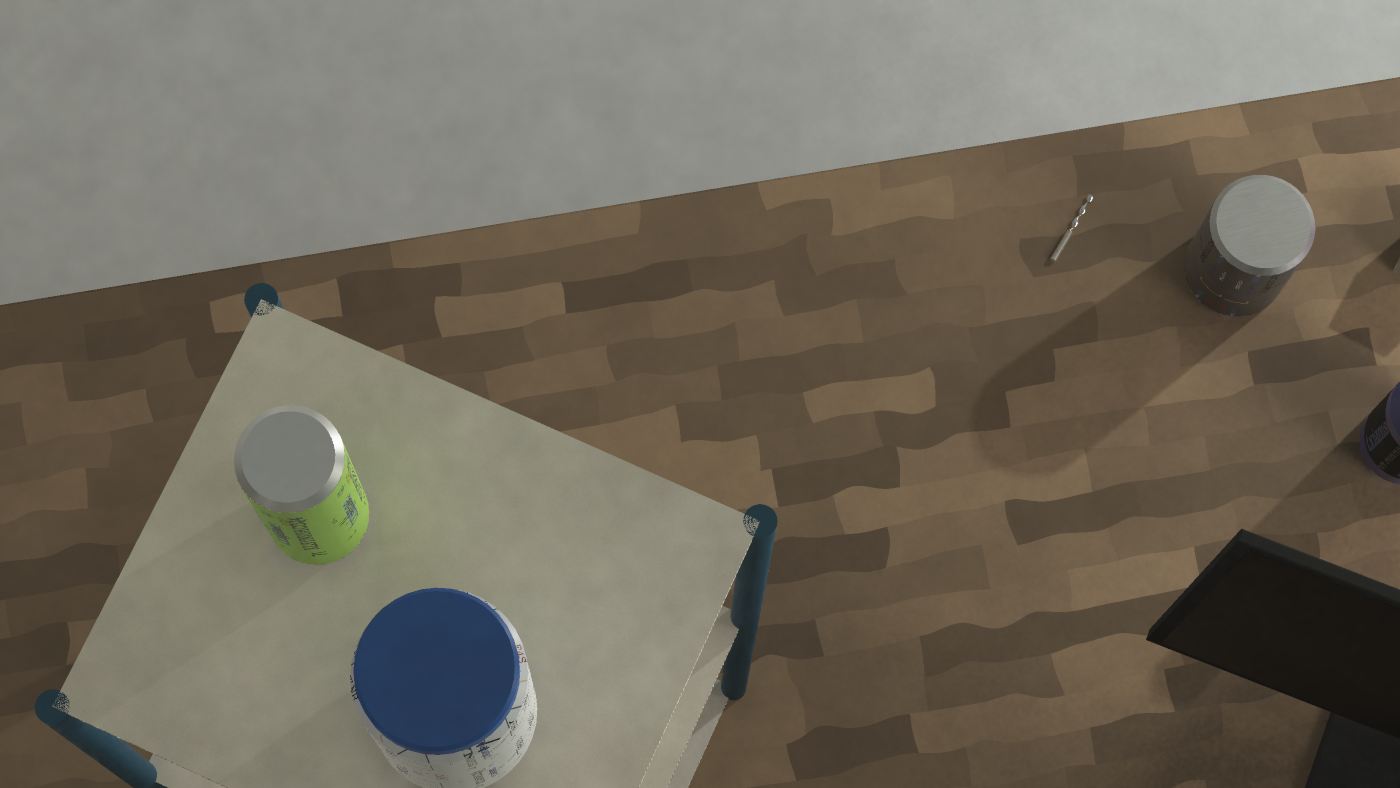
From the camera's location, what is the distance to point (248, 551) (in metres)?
1.534

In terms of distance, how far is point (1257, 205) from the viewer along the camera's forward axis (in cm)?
205.7

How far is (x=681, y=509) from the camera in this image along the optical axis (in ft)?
5.063

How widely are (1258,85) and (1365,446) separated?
3.242 ft

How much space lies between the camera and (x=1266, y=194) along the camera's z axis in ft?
6.757

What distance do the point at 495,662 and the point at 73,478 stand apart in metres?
0.811

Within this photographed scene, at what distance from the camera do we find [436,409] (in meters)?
1.555

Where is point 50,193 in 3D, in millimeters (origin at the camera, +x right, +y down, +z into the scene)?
(-657, -203, 2982)

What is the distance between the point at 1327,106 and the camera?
7.198ft

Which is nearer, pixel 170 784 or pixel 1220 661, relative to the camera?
pixel 170 784

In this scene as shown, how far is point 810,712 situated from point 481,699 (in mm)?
724

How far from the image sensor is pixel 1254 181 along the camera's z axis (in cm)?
206.2

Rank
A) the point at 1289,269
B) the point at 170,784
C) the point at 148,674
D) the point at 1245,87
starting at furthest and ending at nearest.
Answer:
the point at 1245,87 → the point at 1289,269 → the point at 170,784 → the point at 148,674

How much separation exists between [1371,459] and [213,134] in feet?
4.453

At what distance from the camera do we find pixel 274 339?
1.563 metres

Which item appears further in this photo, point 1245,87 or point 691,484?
point 1245,87

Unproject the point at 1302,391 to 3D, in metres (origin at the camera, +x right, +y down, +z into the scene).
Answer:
(0.437, -0.002, 2.138)

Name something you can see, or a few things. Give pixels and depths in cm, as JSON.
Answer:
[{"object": "jar", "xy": [445, 689], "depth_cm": 137.7}]
